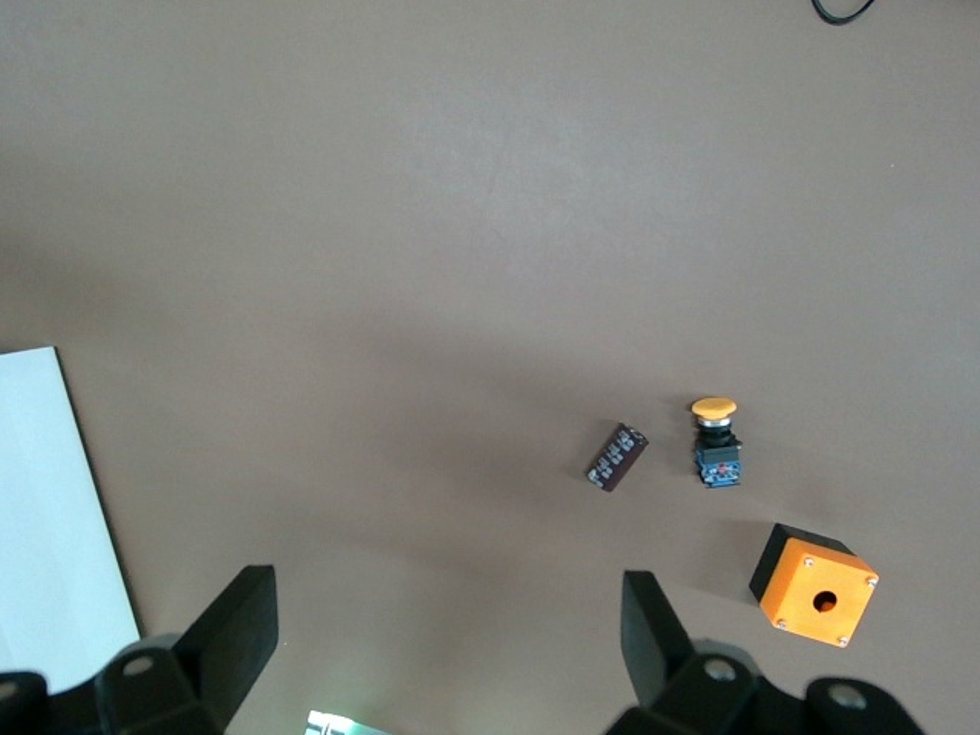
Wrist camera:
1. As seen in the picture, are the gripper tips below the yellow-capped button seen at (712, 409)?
yes
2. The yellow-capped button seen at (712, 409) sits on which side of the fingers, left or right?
right
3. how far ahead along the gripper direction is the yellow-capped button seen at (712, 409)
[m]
0.372
